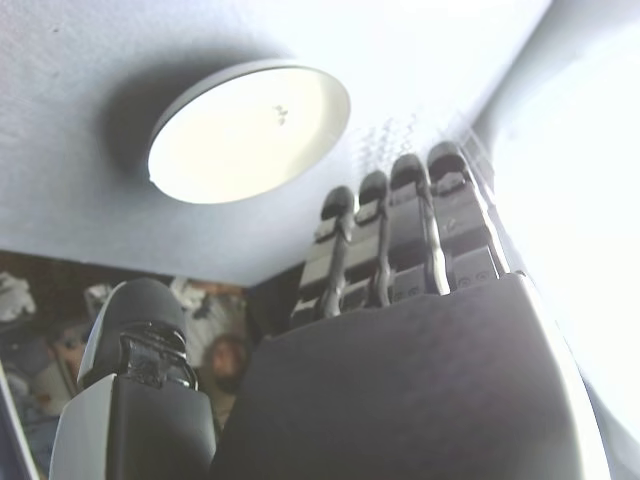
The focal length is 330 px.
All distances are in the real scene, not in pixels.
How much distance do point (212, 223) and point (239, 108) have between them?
0.216 metres

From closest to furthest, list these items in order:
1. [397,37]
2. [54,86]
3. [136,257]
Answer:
[54,86] < [397,37] < [136,257]

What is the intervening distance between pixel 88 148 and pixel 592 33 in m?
0.563

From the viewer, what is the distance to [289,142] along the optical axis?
0.363m

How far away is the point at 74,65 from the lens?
0.614ft

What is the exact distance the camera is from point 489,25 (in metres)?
0.362

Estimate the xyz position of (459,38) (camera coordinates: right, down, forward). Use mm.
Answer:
(128, -236, 357)

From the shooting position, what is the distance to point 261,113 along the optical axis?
0.305 m

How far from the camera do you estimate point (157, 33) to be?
0.196m

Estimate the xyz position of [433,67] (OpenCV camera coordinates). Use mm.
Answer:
(106, -219, 382)

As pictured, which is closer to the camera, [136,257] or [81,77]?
[81,77]

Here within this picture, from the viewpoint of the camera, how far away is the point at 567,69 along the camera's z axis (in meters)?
0.446

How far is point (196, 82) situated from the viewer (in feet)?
0.792

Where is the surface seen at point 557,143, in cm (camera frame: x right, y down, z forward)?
(34.2, -17.8, 52.1)

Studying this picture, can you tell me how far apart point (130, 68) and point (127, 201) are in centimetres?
15.7

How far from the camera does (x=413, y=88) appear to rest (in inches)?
15.82

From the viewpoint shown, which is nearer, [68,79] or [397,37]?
[68,79]

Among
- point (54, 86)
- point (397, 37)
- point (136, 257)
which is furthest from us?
point (136, 257)

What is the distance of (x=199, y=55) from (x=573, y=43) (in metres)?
0.466

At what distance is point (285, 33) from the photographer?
0.241 meters

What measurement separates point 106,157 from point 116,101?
59 millimetres

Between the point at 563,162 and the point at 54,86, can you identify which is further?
the point at 563,162

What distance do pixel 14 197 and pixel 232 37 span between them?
8.31 inches
